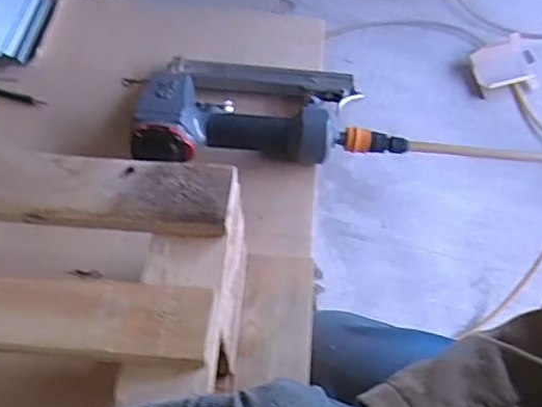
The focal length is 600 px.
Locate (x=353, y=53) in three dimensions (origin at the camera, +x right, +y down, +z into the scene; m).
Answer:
(0.211, -0.370, 1.523)

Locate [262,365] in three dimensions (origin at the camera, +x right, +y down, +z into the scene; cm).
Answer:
(-0.6, 13.5, 48.7)

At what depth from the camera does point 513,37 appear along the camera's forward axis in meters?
1.556

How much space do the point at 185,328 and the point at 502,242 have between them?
1.040 m

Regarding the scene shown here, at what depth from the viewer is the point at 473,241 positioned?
126.9cm

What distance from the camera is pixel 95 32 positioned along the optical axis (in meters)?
0.724

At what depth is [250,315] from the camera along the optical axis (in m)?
0.508

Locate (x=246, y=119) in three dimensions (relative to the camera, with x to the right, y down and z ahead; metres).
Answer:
(-0.022, -0.082, 0.613)

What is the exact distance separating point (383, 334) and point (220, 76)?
32.9 centimetres

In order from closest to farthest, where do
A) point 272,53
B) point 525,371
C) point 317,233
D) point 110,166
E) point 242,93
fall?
point 525,371 < point 110,166 < point 242,93 < point 272,53 < point 317,233

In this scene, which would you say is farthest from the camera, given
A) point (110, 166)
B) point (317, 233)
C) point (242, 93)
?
point (317, 233)

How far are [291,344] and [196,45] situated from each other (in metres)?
0.399

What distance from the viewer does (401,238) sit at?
1.270 metres

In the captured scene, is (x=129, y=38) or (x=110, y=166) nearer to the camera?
(x=110, y=166)

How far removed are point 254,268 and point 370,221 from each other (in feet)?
2.597

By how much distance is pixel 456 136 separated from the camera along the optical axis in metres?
1.433

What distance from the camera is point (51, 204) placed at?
43.3 cm

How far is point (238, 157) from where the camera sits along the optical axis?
0.614 meters

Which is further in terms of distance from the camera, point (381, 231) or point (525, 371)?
point (381, 231)

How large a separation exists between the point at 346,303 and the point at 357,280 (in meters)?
0.058

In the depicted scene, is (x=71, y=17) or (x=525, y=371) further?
(x=71, y=17)

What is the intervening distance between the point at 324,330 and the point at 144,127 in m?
0.267

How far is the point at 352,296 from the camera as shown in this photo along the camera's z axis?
1188mm
